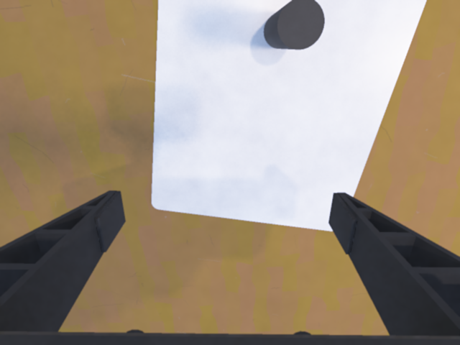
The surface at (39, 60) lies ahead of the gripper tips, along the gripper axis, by 12.8 centimetres.
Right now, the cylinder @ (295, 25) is 10.8 centimetres from the gripper tips.
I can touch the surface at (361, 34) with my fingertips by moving 10.6 centimetres right, 8.6 centimetres up and 12.8 centimetres forward.
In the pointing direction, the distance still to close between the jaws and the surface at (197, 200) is 13.0 centimetres.
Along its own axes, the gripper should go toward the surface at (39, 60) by 15.8 centimetres left and 6.6 centimetres up.
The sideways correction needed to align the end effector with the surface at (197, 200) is 3.3 centimetres left.
